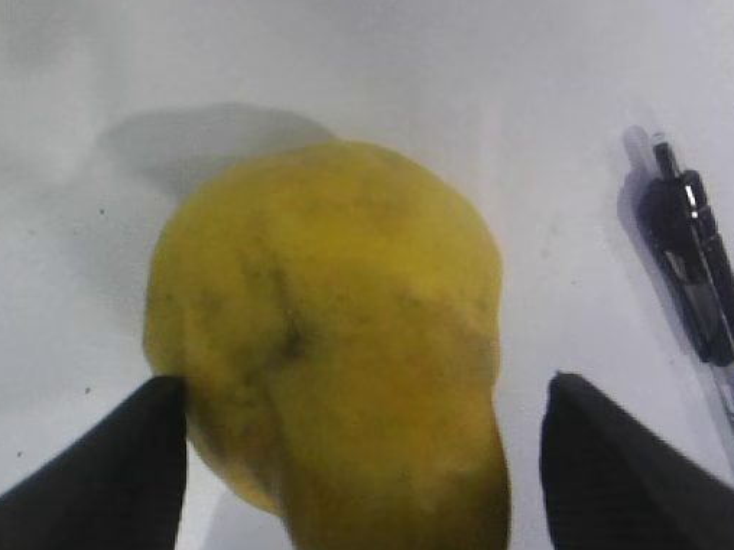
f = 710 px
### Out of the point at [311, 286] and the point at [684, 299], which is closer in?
the point at [311, 286]

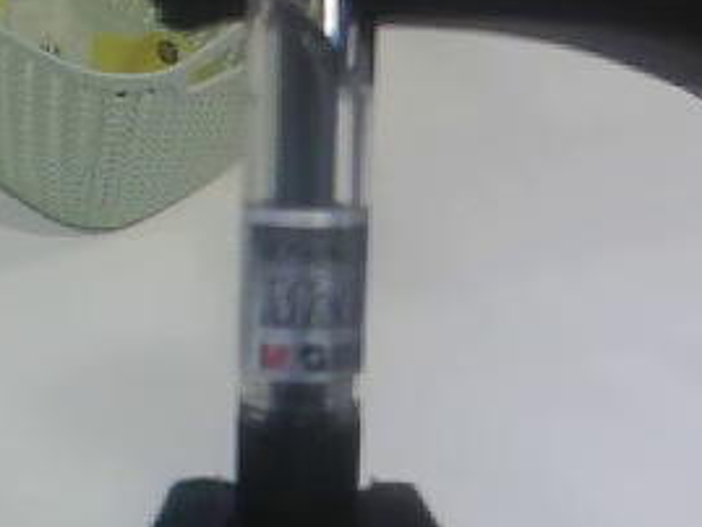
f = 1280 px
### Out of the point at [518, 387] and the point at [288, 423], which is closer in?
the point at [288, 423]

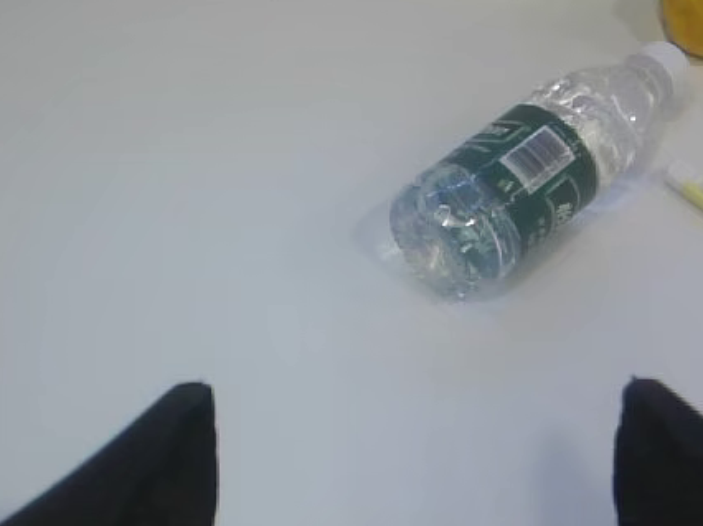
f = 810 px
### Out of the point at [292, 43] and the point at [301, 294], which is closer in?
the point at [301, 294]

